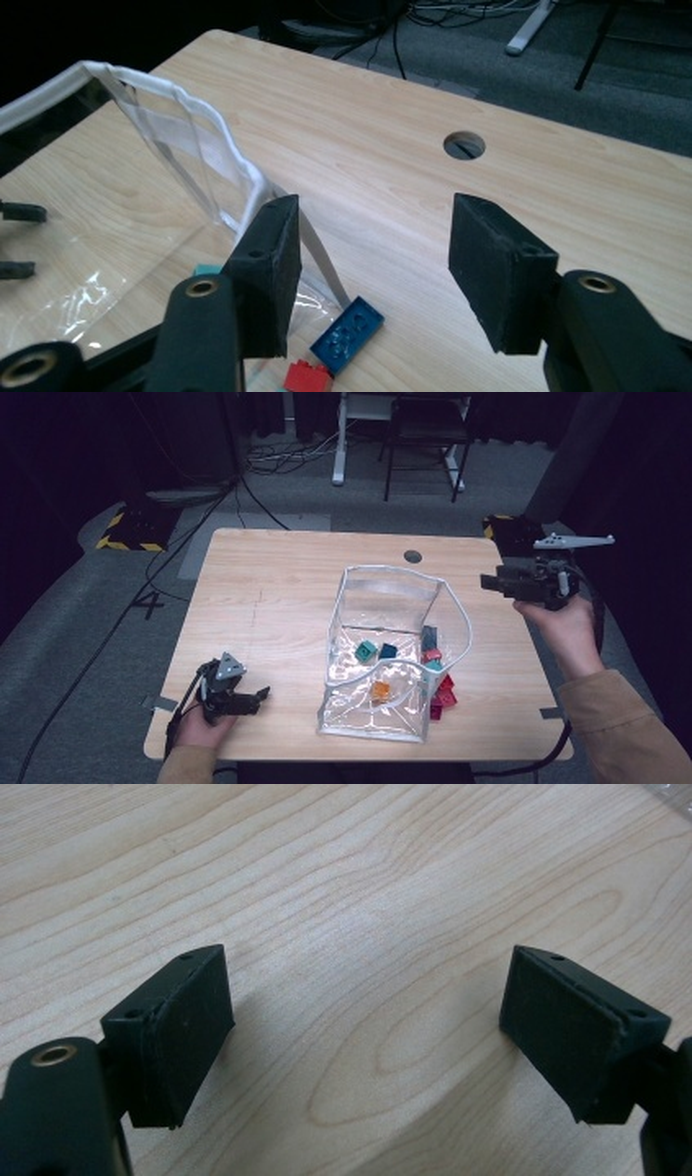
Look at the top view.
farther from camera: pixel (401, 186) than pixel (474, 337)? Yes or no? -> yes
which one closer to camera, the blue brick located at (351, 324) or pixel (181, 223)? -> the blue brick located at (351, 324)
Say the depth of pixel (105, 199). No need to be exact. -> 454 mm
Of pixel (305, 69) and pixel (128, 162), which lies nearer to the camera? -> pixel (128, 162)
